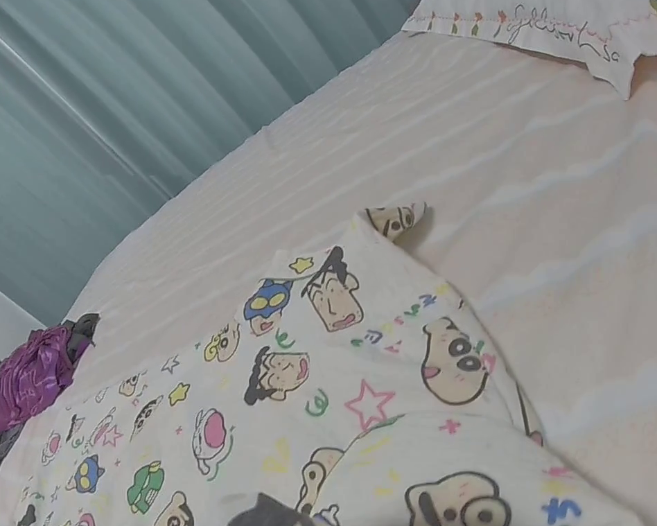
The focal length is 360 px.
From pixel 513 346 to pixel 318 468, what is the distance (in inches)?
4.49

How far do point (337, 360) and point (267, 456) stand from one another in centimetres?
7.0

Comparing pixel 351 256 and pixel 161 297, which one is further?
pixel 161 297

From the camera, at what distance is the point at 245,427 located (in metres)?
0.212

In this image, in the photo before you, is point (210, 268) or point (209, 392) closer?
point (209, 392)

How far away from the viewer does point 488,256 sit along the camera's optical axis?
21.8 cm

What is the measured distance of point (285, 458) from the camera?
180 mm

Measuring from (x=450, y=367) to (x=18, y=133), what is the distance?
80.66 inches

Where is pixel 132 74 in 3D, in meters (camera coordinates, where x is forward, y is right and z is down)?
(1.280, -0.740, -0.812)

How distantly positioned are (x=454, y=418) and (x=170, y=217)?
1.048 meters

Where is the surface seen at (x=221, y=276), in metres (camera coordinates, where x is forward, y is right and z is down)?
(0.431, -0.130, 0.015)

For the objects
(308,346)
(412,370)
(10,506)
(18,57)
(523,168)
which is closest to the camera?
(412,370)

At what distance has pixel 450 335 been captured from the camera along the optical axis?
0.176 metres

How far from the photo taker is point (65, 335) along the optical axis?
24.07 inches

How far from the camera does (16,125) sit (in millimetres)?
1303

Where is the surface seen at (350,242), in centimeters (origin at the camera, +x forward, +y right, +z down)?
(23.3, 1.4, -1.3)

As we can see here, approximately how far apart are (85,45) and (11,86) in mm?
446

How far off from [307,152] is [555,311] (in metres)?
0.506

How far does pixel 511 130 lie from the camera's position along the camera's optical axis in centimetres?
30.5

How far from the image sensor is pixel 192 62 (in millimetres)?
1286

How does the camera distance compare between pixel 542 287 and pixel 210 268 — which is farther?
pixel 210 268

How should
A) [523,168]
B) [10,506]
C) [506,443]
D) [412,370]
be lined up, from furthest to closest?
[10,506] > [523,168] > [412,370] > [506,443]

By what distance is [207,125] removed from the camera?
1.433m
